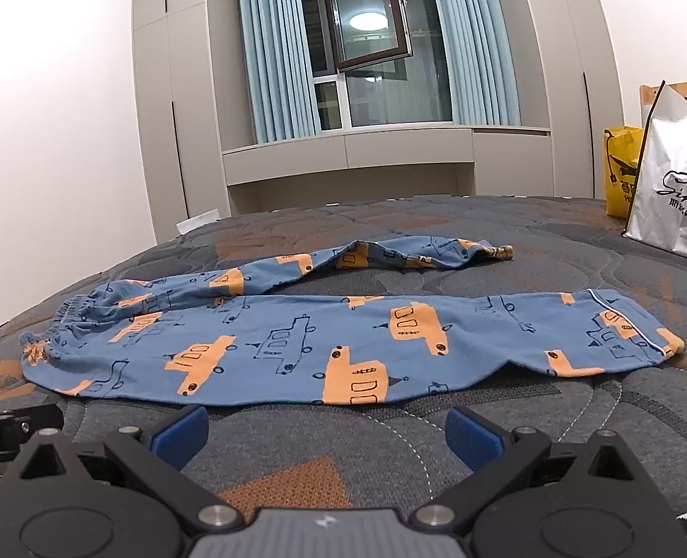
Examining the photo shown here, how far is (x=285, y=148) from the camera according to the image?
1.933 m

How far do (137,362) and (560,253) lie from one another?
60.3cm

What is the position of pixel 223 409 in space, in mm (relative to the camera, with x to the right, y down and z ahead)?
(-80, 86, 226)

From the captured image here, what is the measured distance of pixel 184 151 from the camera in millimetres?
1969

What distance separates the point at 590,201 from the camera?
48.06 inches

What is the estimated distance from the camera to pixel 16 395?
0.231m

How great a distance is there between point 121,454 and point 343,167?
198.2 cm

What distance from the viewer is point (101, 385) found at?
248mm

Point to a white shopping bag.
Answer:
(682,182)

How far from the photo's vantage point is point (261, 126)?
7.602 ft

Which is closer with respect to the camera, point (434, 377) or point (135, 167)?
point (434, 377)

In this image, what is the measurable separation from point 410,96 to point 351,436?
269.8 cm

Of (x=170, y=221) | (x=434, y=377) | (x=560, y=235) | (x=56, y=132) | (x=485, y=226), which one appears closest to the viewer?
(x=434, y=377)

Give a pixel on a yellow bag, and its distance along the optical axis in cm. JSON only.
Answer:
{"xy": [620, 167], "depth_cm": 72.0}

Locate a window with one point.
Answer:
(372, 47)

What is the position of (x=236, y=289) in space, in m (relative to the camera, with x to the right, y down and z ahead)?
(-0.127, 0.011, 0.429)

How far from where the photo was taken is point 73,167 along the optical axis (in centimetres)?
144.3

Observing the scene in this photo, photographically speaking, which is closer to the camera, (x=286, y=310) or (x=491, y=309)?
(x=491, y=309)

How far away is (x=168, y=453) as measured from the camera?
3.42 inches

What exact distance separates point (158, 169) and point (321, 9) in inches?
65.95
